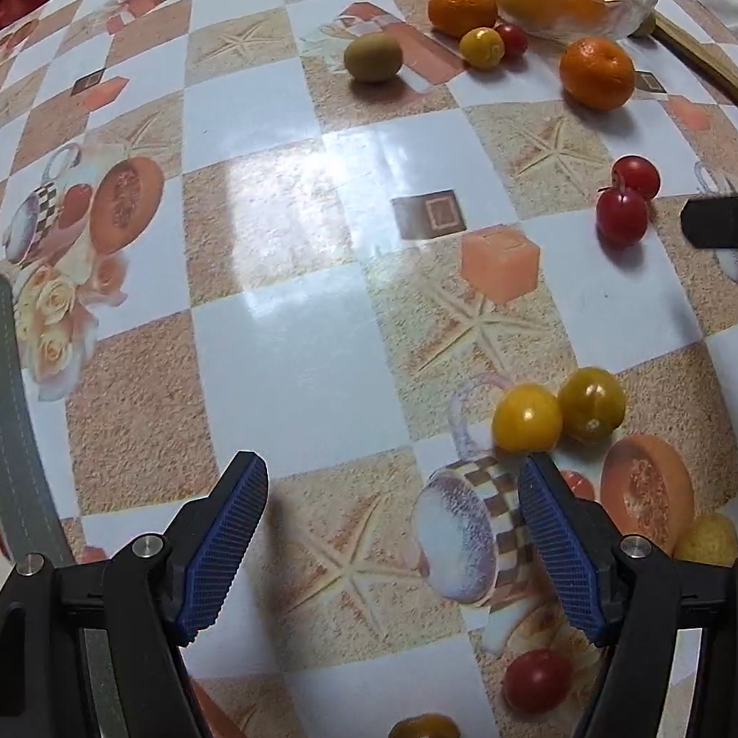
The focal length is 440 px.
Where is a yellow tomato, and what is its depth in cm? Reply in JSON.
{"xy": [528, 414], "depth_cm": 11.9}
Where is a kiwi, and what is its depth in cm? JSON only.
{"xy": [373, 58], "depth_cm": 16.4}
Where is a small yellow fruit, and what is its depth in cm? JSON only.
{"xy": [484, 48], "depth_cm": 17.1}
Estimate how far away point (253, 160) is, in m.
0.167
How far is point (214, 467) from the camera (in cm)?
13.1
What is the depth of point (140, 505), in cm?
12.6
